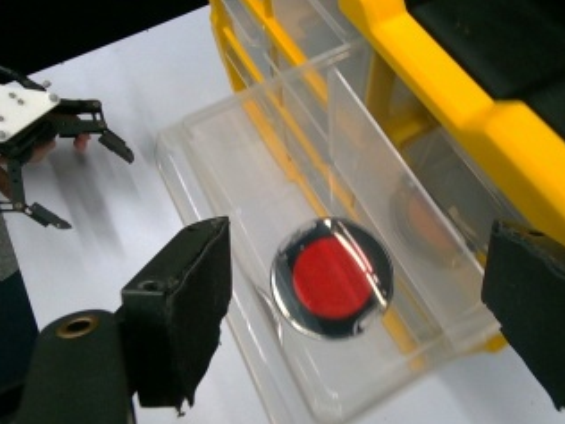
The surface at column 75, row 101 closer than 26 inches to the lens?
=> Yep.
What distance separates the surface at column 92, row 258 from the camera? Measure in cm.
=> Looks like 45.7 centimeters.
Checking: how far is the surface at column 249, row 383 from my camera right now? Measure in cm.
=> Roughly 38.3 centimeters from the viewpoint.
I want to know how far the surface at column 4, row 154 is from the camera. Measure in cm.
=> That's 39.1 centimeters.
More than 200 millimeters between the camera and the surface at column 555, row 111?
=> Nope.
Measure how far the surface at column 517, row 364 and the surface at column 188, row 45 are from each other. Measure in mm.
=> About 575 millimeters.
